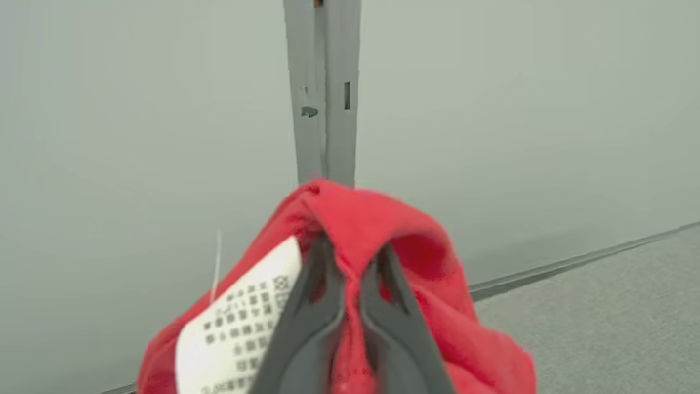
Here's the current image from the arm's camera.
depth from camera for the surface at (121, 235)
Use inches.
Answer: 21.6
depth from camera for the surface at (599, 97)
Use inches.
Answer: 27.8
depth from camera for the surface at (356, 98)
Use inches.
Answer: 22.2
